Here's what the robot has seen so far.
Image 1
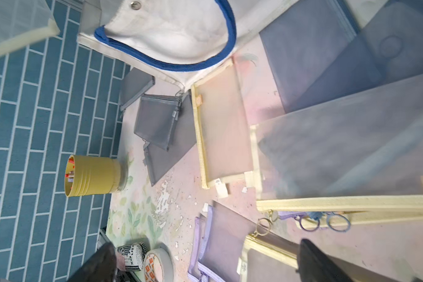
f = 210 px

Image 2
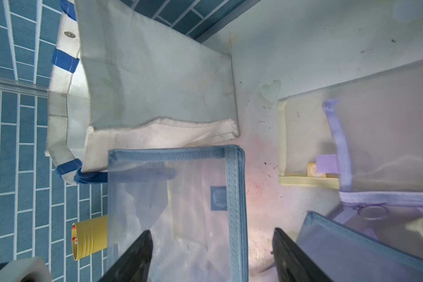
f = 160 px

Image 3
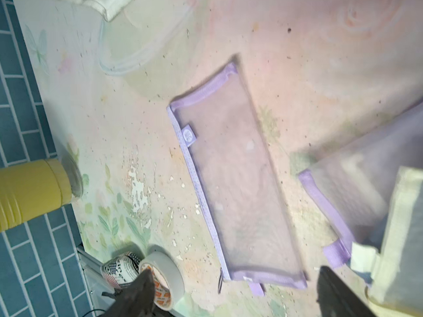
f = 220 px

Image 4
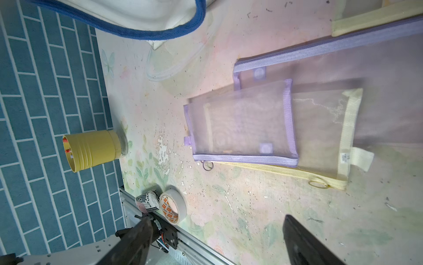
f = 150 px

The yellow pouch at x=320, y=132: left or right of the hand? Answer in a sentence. I'm going with right.
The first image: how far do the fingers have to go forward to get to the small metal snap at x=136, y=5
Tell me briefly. 22.6 centimetres forward.
